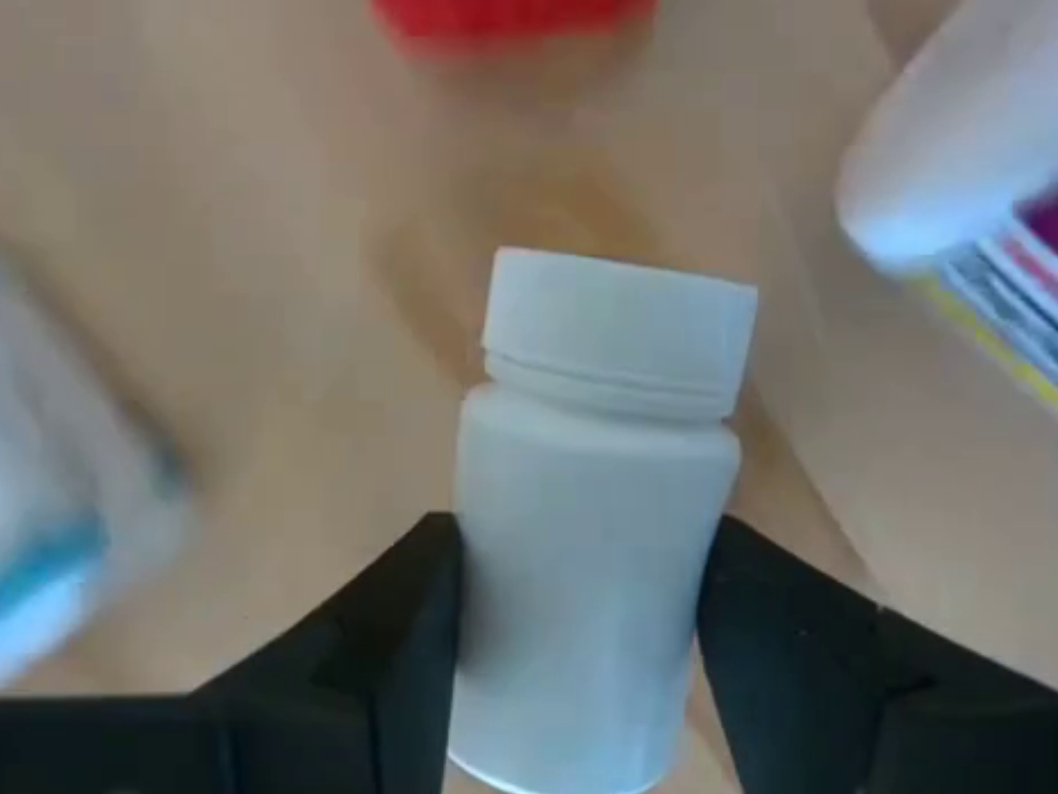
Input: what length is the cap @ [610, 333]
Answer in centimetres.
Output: 3.2
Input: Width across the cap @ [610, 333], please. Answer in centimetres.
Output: 1.7
